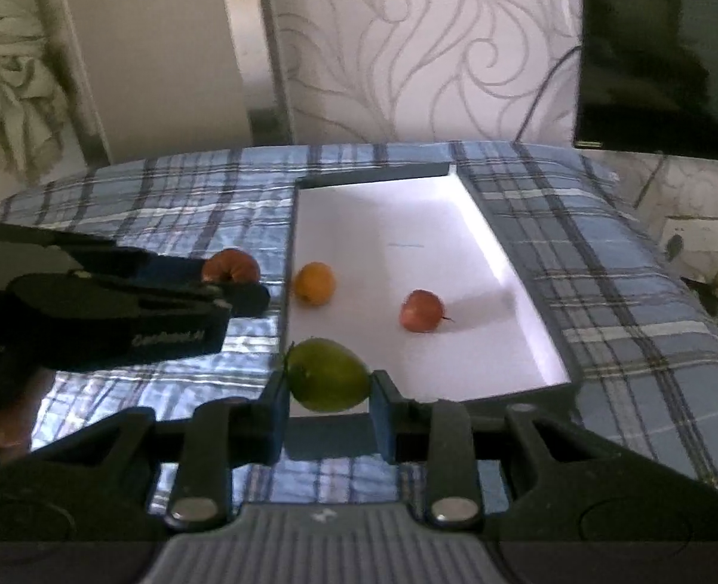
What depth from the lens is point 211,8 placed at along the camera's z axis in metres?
0.529

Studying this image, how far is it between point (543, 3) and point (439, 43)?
187mm

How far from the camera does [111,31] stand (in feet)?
1.774

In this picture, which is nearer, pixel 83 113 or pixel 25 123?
pixel 25 123

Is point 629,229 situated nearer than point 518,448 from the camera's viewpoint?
No

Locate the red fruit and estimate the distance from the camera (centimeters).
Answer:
[231, 266], 23.5 centimeters

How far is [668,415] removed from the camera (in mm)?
238

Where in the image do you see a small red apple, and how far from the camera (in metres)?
[422,311], 0.305 metres

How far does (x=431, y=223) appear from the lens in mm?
433

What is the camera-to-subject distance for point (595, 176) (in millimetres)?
533

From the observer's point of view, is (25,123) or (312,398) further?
(25,123)

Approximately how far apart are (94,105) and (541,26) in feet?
2.486

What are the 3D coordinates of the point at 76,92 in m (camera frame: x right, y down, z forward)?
(-0.483, -0.343, 0.597)

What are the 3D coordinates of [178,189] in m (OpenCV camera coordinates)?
(-0.238, -0.135, 0.542)

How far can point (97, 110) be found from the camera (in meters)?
0.629

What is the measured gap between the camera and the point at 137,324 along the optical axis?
0.133 metres

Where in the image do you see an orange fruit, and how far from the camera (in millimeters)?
[315,283], 341 millimeters

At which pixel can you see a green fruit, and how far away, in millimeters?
(328, 375), 141 millimeters

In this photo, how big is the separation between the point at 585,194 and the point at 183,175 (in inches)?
20.13

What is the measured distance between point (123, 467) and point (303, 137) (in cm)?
72.0

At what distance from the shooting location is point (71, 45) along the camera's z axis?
0.542 m
